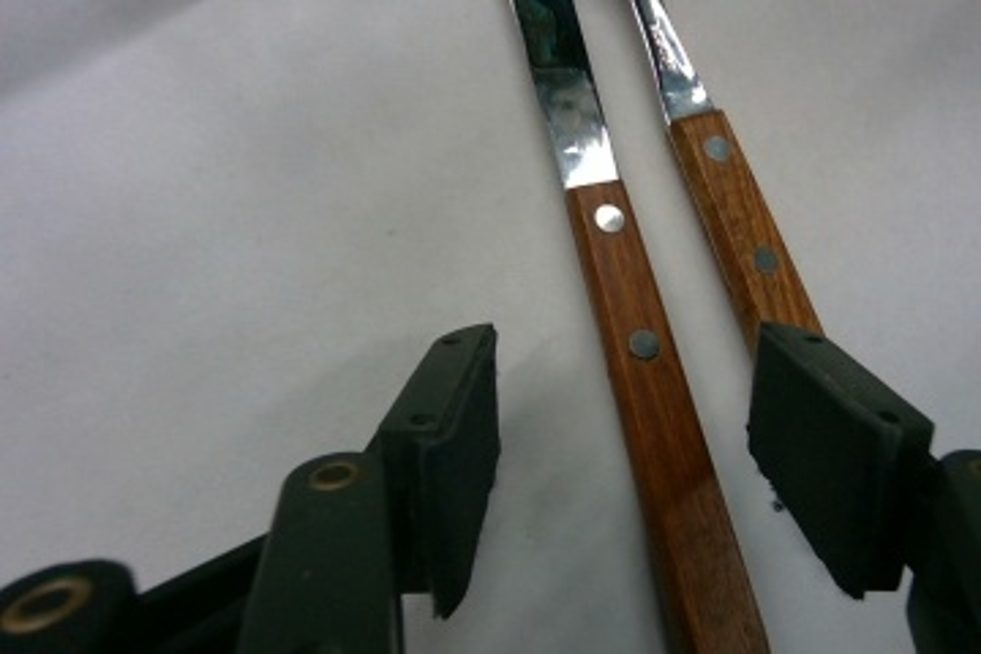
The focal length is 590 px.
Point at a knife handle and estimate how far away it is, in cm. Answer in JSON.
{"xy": [698, 568], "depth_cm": 10.9}
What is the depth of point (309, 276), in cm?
12.2
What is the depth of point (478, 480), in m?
0.08
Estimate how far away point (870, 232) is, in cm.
14.3
